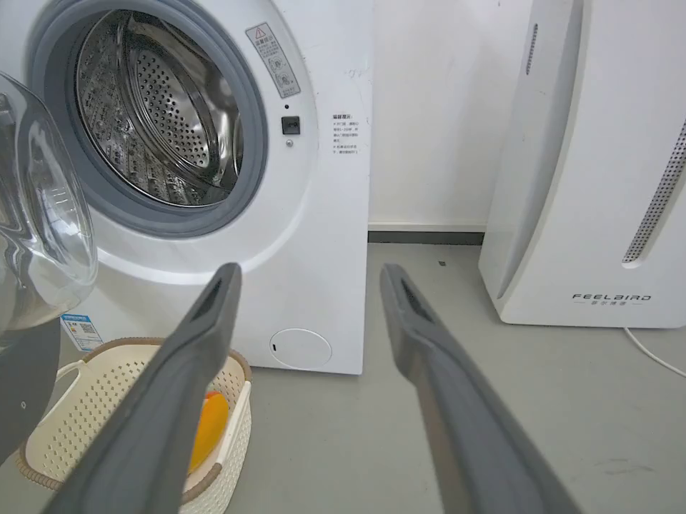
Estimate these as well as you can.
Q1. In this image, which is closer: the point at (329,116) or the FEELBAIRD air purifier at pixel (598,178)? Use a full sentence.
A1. Checking the point at (329,116) against the FEELBAIRD air purifier at pixel (598,178), the one with less depth is the point at (329,116).

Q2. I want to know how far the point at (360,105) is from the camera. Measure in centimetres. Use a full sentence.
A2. The camera sees the point at (360,105) at a depth of 39.5 centimetres.

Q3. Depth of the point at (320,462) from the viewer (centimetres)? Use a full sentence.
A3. Along the camera's viewing axis, the point at (320,462) is 55.9 centimetres out.

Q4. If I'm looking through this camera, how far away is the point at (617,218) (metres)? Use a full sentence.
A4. The camera is separated from the point at (617,218) by 0.625 metres.

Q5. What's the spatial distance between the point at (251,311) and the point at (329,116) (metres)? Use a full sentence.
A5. Taking depth into account, the point at (251,311) and the point at (329,116) are 0.346 metres apart.

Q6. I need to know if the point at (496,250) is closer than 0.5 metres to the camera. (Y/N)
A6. N.

